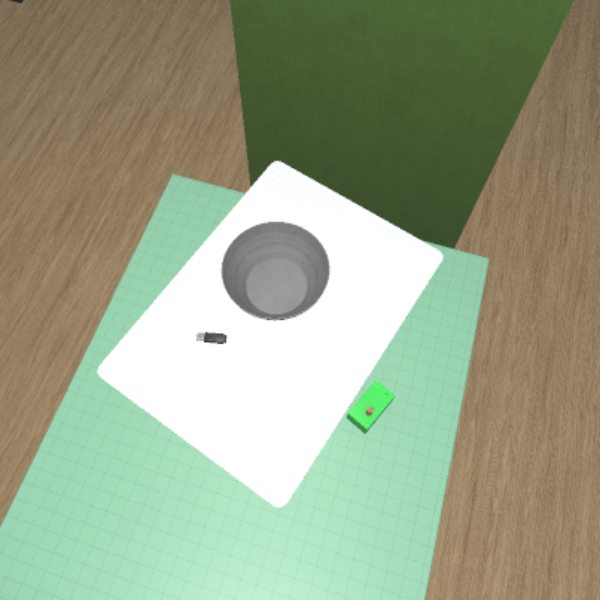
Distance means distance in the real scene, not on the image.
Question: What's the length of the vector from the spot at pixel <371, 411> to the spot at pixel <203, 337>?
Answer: ~11.1 inches.

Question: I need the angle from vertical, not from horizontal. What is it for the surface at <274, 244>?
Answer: ~31 degrees.

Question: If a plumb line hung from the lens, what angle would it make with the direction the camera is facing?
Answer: ~23 degrees.

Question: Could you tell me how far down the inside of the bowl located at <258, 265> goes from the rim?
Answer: ~2.5 inches.

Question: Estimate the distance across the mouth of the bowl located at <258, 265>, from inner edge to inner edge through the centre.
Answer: ~6.4 inches.

